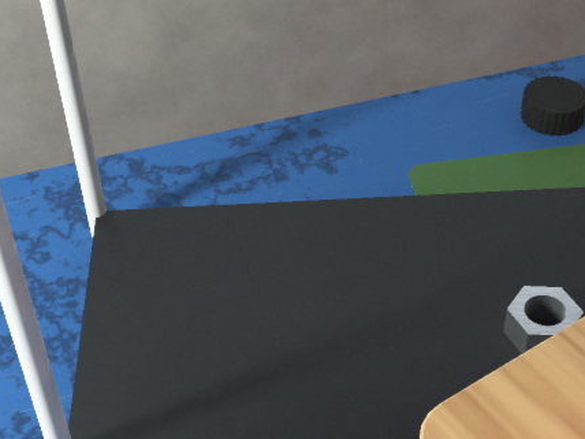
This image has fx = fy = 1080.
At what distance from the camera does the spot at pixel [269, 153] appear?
67.4cm.
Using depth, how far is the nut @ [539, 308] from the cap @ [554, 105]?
18.3cm.
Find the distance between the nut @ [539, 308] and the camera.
53.6cm.
